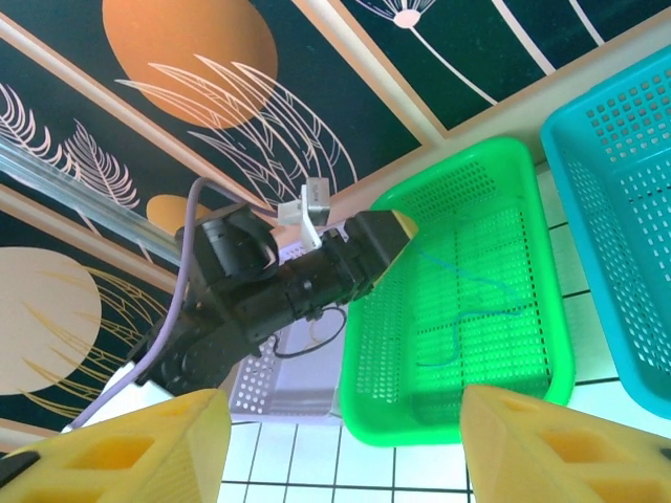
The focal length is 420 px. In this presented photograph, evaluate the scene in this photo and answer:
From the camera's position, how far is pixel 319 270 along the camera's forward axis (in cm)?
38.2

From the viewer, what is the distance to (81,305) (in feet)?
2.507

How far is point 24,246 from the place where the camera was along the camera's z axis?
726mm

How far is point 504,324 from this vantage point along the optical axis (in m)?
0.503

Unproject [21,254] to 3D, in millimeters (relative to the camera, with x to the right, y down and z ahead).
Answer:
(-552, -3, 720)

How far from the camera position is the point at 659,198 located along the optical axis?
1.466ft

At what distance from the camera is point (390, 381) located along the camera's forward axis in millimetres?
543

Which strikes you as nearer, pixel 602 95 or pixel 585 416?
pixel 585 416

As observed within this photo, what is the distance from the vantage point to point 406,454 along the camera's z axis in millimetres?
511

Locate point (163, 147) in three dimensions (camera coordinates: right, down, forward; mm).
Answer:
(-289, -183, 692)

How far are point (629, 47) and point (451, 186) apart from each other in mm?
253

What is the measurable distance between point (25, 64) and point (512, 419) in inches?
30.40

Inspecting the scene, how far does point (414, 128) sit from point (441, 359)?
0.326 meters

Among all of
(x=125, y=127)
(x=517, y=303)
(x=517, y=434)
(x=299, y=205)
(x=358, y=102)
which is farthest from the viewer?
(x=125, y=127)

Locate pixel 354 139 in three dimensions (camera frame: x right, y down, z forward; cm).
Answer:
(3.0, -17.6, 62.9)

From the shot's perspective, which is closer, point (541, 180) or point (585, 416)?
point (585, 416)

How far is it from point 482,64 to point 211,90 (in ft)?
1.209

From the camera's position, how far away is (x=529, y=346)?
0.469 metres

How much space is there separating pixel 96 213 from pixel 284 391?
1.681ft

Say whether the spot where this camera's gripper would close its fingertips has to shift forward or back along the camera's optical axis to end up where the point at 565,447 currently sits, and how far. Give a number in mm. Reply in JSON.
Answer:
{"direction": "back", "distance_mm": 22}

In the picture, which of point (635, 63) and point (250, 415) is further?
point (250, 415)

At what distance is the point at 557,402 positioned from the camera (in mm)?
334

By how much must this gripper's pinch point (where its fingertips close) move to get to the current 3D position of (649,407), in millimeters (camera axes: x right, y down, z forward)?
(216, 71, 192)

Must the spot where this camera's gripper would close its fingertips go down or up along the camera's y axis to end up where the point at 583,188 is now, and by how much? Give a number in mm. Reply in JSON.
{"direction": "up", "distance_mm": 106}

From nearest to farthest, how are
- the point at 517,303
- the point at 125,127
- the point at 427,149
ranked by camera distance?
1. the point at 517,303
2. the point at 427,149
3. the point at 125,127

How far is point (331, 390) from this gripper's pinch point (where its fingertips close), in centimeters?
58.7

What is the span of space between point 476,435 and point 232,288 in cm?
28.5
